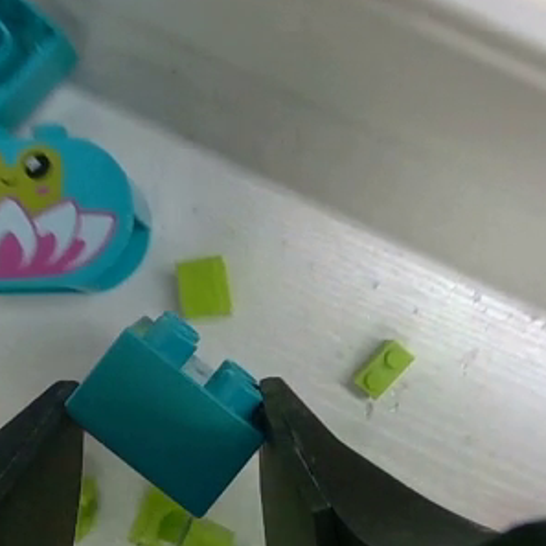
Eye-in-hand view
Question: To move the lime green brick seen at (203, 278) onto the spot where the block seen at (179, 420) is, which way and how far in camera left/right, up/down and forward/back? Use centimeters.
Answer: 0.5 left / 2.7 down / 6.4 back

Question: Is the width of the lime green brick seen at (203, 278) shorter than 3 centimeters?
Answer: Yes

